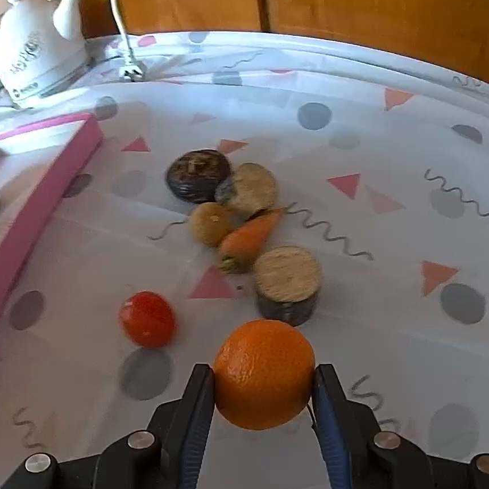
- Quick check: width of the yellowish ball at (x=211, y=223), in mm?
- The width of the yellowish ball at (x=211, y=223) is 28 millimetres.
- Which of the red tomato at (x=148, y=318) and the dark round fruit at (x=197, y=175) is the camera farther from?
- Out of the red tomato at (x=148, y=318) and the dark round fruit at (x=197, y=175), the one further from the camera is the dark round fruit.
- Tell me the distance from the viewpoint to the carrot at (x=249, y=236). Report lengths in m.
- From where the picture was taken, the carrot at (x=249, y=236) is about 0.208 metres away.
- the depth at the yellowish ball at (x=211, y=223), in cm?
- The yellowish ball at (x=211, y=223) lies at roughly 21.1 centimetres from the camera.
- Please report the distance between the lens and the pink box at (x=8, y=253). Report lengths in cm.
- The estimated depth of the pink box at (x=8, y=253) from the camera is 20.3 centimetres.
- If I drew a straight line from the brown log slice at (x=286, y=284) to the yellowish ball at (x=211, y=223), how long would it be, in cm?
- The brown log slice at (x=286, y=284) and the yellowish ball at (x=211, y=223) are 6.6 centimetres apart.
